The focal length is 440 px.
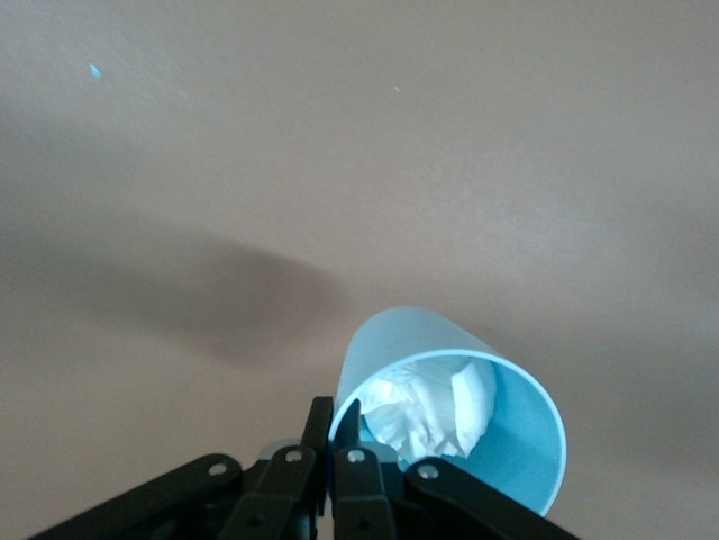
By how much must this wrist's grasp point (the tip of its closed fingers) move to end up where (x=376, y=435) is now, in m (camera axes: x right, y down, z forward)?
(0.016, 0.005, 0.016)

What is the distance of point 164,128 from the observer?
266 mm

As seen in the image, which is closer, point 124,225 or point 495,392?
point 495,392

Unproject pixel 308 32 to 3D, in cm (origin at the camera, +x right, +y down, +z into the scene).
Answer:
(-3.4, -14.9, 26.6)

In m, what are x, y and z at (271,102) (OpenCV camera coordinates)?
(-0.057, -0.108, 0.272)

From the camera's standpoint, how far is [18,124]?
0.255 metres

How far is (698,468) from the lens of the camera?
15.05 inches

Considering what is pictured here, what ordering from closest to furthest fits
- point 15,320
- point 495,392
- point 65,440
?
point 495,392 < point 15,320 < point 65,440

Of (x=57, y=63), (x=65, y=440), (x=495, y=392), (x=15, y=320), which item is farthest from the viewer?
(x=65, y=440)

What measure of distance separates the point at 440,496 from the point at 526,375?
5.5 cm

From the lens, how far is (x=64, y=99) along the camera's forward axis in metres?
0.255

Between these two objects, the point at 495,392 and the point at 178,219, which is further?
the point at 178,219

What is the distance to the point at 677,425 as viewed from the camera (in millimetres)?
369

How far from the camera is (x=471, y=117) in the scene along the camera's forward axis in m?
0.291

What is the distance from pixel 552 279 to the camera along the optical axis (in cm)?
32.4

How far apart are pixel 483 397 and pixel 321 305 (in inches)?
5.87

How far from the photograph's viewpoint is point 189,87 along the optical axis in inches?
10.37

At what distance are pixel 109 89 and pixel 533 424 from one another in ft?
0.943

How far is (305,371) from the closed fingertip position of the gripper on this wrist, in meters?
0.151

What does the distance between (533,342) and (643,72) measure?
0.206 meters

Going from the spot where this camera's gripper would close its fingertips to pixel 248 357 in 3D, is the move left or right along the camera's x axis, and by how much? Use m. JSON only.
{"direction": "left", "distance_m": 0.069}

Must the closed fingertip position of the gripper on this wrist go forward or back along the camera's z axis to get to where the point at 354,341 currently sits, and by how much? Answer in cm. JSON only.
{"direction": "forward", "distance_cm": 4.3}

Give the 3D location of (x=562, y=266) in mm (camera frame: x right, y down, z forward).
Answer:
(148, -7, 323)

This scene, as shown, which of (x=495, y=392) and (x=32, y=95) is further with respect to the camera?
(x=32, y=95)

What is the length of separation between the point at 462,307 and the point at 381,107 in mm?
150

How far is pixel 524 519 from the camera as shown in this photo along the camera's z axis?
0.304 ft
